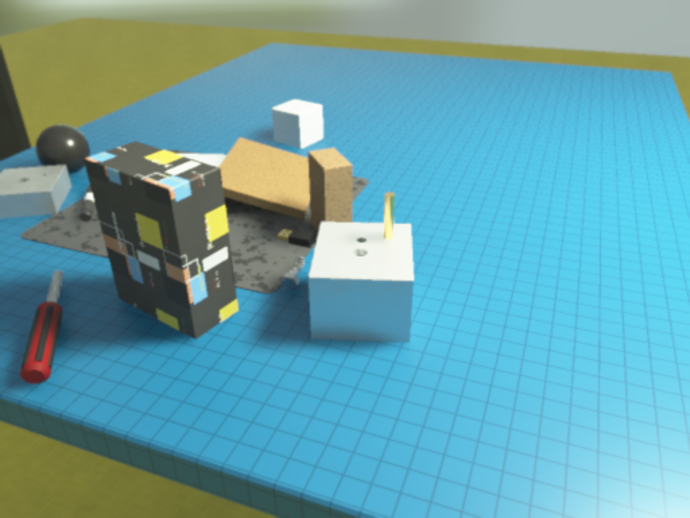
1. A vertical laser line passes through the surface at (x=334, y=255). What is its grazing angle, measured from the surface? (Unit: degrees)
90
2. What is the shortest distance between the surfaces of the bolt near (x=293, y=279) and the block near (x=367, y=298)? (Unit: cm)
1.7
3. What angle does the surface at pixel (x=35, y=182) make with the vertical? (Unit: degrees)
89
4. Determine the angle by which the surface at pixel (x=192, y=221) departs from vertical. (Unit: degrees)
0
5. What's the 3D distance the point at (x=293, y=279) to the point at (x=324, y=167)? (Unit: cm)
10.3
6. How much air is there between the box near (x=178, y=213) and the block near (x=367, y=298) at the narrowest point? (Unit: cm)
6.0
